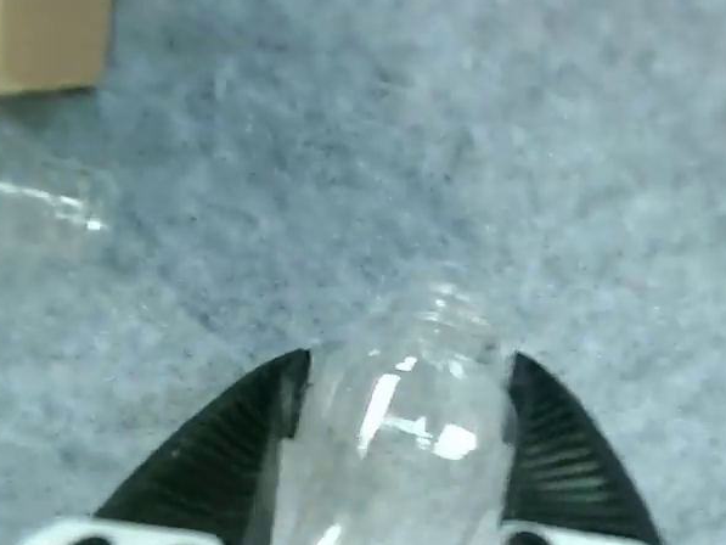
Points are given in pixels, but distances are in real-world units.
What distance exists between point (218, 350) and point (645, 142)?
11.1 centimetres

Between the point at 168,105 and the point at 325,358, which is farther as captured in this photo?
the point at 325,358

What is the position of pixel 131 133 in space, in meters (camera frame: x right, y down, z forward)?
(-0.049, -0.029, 0.116)

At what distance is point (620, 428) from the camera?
14.9 centimetres

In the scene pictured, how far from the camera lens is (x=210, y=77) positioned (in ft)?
0.371

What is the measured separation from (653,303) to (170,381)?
0.399 feet

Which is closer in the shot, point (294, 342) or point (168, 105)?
point (168, 105)

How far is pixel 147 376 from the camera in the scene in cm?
13.6

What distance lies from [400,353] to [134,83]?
85mm

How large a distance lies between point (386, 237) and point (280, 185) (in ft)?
0.088

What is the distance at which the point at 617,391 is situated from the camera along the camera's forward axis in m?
0.145

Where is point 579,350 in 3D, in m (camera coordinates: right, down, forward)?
(0.055, 0.020, 0.140)

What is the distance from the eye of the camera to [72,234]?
0.404 feet

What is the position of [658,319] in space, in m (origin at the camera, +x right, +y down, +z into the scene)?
(0.074, 0.012, 0.138)

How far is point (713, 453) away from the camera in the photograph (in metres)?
0.153

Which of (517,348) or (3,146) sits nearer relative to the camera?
(3,146)

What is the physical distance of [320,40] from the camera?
0.112 metres

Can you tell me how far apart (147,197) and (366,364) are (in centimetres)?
6.4

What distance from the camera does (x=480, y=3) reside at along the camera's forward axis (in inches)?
4.38

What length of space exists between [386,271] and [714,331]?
3.39 inches

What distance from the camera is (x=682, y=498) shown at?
0.519 ft
